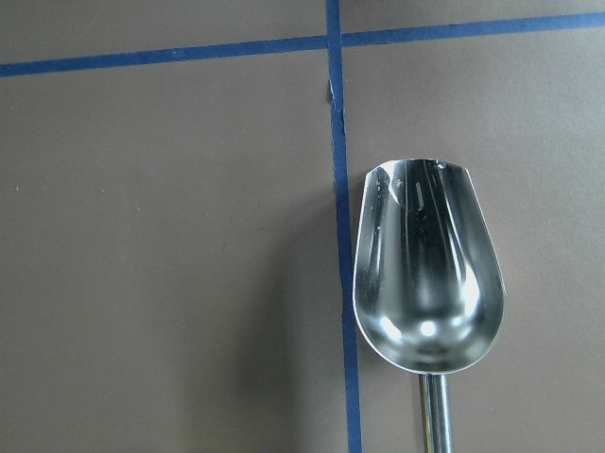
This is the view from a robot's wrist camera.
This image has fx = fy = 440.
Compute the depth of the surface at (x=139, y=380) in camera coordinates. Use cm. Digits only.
34.0

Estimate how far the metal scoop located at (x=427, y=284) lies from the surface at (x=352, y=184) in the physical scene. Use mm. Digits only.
90

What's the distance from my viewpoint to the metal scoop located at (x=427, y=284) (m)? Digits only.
0.298

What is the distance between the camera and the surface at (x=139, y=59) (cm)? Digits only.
33.7

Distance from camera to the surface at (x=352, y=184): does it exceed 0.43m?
no

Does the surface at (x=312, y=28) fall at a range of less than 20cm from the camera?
no

